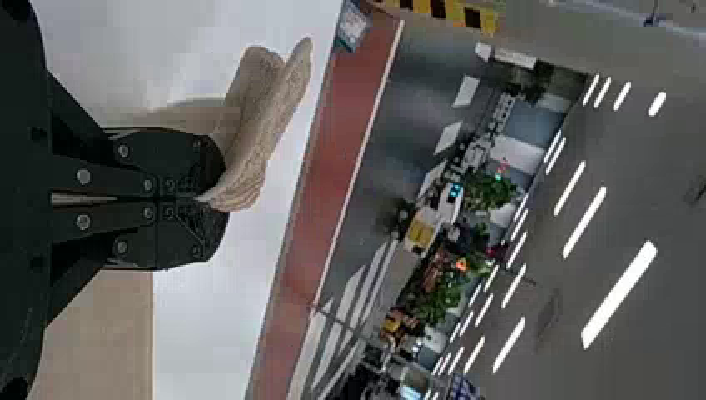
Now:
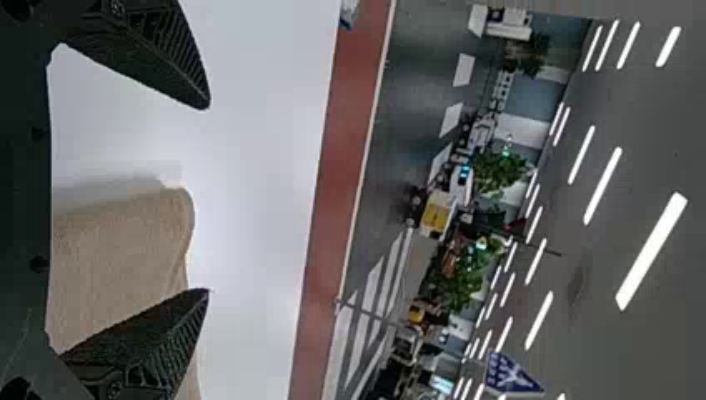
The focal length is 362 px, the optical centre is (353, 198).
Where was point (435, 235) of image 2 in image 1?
[417, 251]
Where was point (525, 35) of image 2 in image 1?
[529, 64]
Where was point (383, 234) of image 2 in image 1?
[367, 242]
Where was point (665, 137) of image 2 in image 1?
[647, 185]
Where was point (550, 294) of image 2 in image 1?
[522, 320]
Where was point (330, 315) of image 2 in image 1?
[304, 316]
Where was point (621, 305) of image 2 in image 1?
[585, 344]
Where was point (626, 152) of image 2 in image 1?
[611, 193]
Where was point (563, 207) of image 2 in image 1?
[545, 238]
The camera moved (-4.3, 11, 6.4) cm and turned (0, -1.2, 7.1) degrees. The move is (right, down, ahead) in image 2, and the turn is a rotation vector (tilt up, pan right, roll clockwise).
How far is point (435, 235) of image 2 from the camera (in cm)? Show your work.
Same point in image 1: (417, 251)
Lens distortion: small
With the camera's turn undone = (417, 251) rotated by (0, 1.2, -7.1) degrees = (431, 242)
Shift in y = 242 − 235 = 7 px, too small to triangulate
Depth ≈ 574.4 cm
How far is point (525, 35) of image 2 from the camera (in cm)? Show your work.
Same point in image 1: (529, 64)
Lens distortion: small
With the camera's turn undone = (529, 64) rotated by (0, 1.2, -7.1) degrees = (520, 41)
Shift in y = 41 − 35 = 6 px, too small to triangulate
Depth ≈ 773.0 cm
